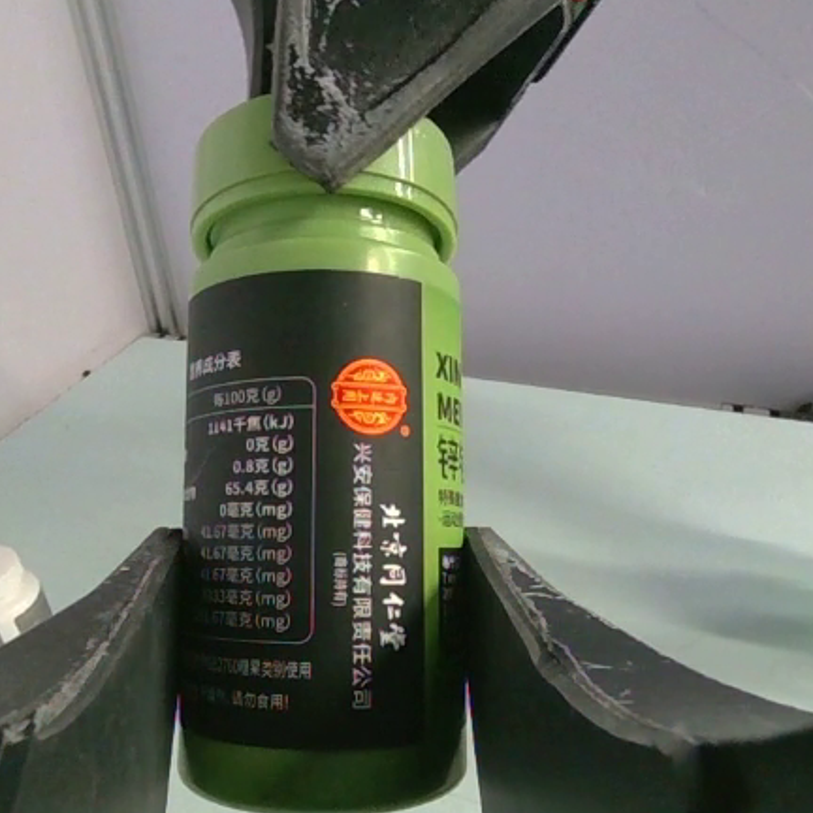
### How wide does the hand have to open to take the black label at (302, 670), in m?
~0.039m

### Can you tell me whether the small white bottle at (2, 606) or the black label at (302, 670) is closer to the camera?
The black label

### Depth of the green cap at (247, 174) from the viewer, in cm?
~13.2cm

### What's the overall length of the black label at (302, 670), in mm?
~72mm

